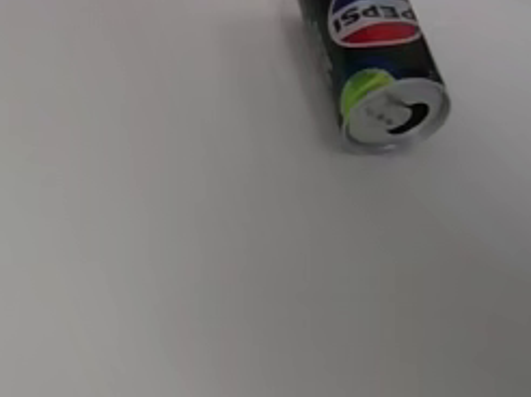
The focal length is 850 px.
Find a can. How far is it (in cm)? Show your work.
Position in the image: (380, 74)
Edge pixels: (320, 62), (419, 30)
Apparent size = √((419 − 320)² + (62 − 30)²) = 104 px
Physical size ≈ 4.8 cm
Distance from the camera = focal length × physical size ÷ apparent size = 850 × 4.8 ÷ 104 = 39.2 cm
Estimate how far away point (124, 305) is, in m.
0.347
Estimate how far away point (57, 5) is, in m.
0.445
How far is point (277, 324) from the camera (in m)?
0.356
